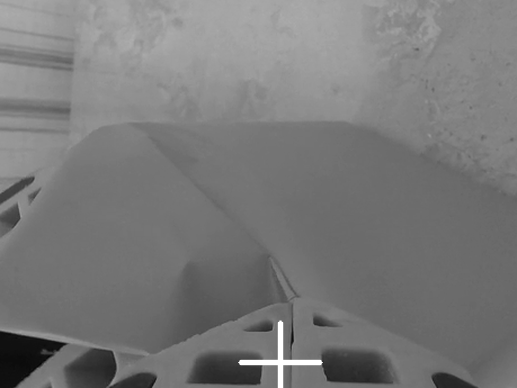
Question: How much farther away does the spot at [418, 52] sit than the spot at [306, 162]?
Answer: by 46 mm

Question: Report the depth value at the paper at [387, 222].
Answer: The depth is 156 mm.

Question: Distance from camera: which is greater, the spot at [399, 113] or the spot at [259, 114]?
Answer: My answer is the spot at [259, 114].

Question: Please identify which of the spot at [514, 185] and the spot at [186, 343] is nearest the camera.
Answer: The spot at [186, 343], by the look of it.

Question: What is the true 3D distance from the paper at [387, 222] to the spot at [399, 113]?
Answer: About 108 mm apart.

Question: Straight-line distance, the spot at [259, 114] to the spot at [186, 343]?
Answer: 270 mm

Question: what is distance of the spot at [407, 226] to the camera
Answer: I'd say 156 mm.

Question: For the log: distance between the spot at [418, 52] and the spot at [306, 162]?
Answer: Estimated: 103 mm.

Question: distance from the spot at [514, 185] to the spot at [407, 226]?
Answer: Estimated: 80 mm.

